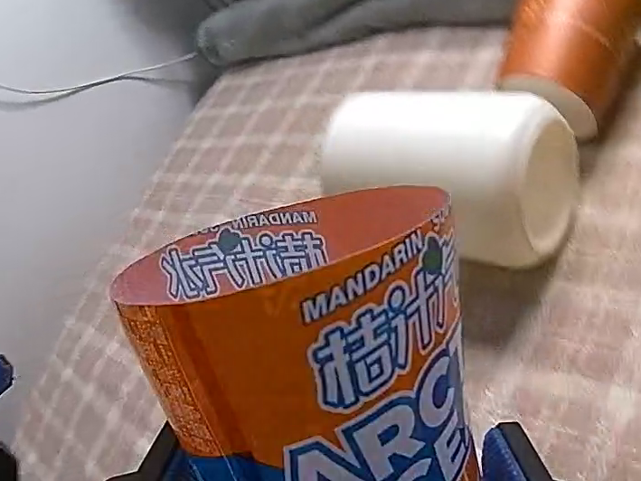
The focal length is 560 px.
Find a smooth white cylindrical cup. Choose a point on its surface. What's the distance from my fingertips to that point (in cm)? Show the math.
Where the fingertips would meet: pixel (343, 442), depth ≈ 12.9 cm
Smooth white cylindrical cup: pixel (498, 150), depth ≈ 18.4 cm
Forward = object depth - fingertip depth = 18.4 - 12.9 = 5.5 cm
Right of the fingertips ≈ 5.4 cm
Down from the fingertips ≈ -8.4 cm
Straight-line distance = sqrt(forward^2 + right^2 + down^2) = sqrt(5.5^2 + 5.4^2 + (-8.4)^2) = 11.4 cm
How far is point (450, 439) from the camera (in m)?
0.092
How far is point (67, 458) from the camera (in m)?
0.349
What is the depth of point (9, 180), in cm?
46.5
